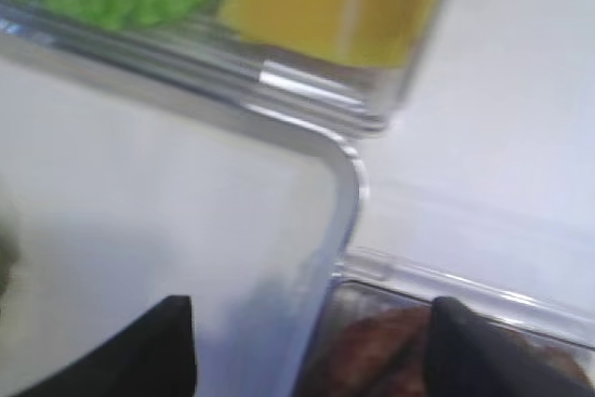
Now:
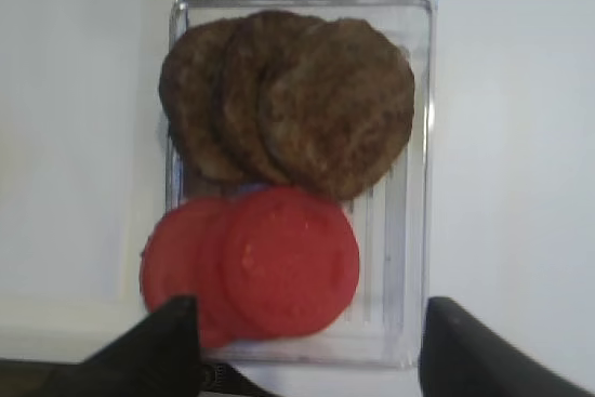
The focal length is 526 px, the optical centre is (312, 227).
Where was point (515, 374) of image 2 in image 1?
on the gripper
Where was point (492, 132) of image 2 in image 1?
out of view
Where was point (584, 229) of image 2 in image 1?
out of view
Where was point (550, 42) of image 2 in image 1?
out of view
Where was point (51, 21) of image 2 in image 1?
[170, 198]
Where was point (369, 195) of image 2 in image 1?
out of view
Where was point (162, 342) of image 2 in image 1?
on the gripper
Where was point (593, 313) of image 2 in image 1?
out of view
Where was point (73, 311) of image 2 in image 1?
out of view
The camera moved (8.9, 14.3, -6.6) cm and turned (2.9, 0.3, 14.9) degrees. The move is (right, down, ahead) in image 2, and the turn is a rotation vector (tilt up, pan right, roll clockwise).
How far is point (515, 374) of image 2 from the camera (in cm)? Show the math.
Same point in image 1: it moves with the camera, so can't triangulate
Estimated depth ≈ 8.3 cm
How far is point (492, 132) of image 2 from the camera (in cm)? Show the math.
Same point in image 1: out of view, so can't triangulate
Estimated depth ≈ 30.7 cm
